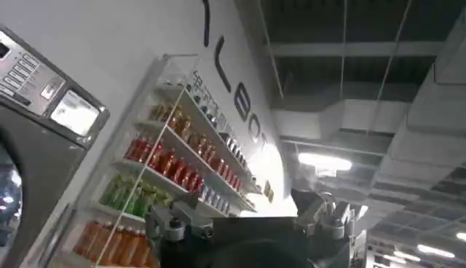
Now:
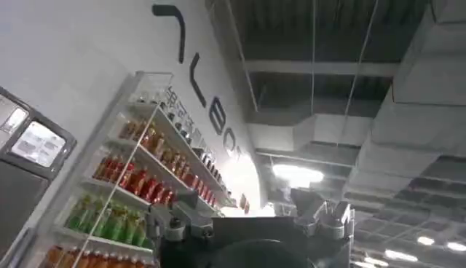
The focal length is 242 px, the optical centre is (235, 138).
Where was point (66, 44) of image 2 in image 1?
[97, 27]
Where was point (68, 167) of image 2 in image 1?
[102, 145]
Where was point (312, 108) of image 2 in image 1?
[341, 93]
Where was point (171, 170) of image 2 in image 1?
[197, 152]
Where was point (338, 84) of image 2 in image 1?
[371, 67]
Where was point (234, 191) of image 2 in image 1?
[259, 177]
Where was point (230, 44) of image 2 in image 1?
[256, 28]
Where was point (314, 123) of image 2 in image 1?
[344, 109]
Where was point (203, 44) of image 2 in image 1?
[228, 27]
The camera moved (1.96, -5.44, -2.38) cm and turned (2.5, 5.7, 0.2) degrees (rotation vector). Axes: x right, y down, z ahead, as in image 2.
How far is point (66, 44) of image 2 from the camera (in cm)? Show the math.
In image 1: (97, 27)
Lens distortion: small
Corrected for the turn = (97, 27) rotated by (-2.5, -5.7, -0.2) degrees = (66, 33)
Disparity in y = 33 - 44 = -11 px
Pixels from centre = 33 - 138 = -105 px
Depth = (focal length · move down - pixels from centre · move ahead) / disparity = (242 · (-5.44) - (-105) · (-2.38)) / (-11) = (-1316.48 - 249.9) / (-11) = -1566.38 / (-11) = 142.4 cm
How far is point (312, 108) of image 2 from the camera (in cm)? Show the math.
In image 1: (341, 93)
Lens distortion: small
Corrected for the turn = (341, 93) rotated by (-2.5, -5.7, -0.2) degrees = (313, 105)
Disparity in y = 105 - 108 = -3 px, too small to triangulate
Estimated depth ≈ 484.6 cm
